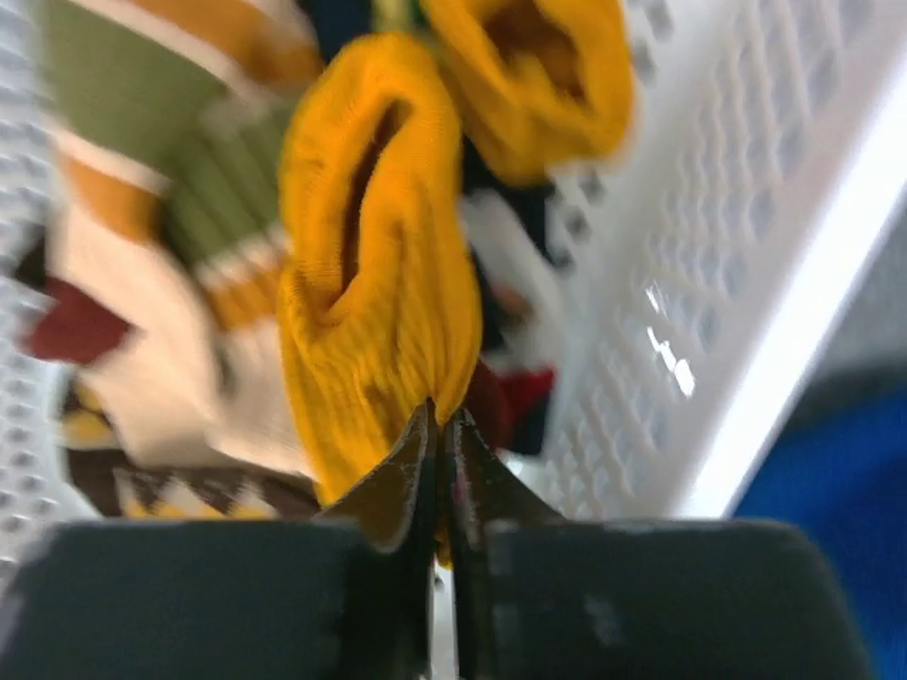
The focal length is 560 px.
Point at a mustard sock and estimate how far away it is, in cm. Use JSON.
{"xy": [379, 319], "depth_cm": 13.2}
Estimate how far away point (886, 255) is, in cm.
16.0
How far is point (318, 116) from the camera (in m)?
0.135
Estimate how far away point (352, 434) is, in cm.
13.9
